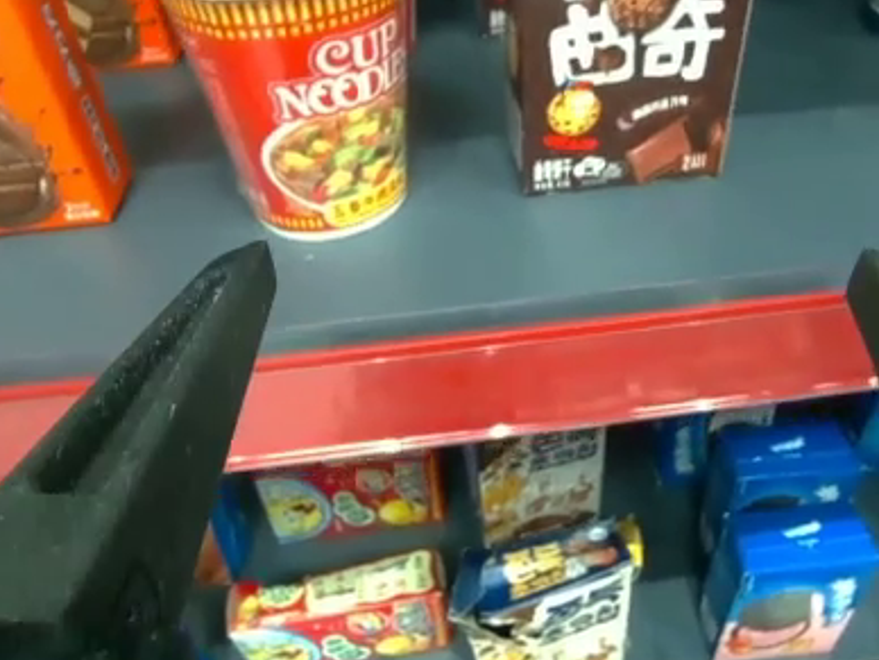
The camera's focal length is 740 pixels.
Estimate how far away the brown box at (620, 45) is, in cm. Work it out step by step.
Real size ≈ 9.4 cm
Edge pixels: (508, 45), (744, 45)
Apparent size = 744 - 508 = 236 px
Distance = focal length · real size / apparent size = 740 · 9.4 / 236 = 29.5 cm
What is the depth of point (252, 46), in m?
0.230
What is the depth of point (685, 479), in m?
0.688
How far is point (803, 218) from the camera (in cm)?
30.3
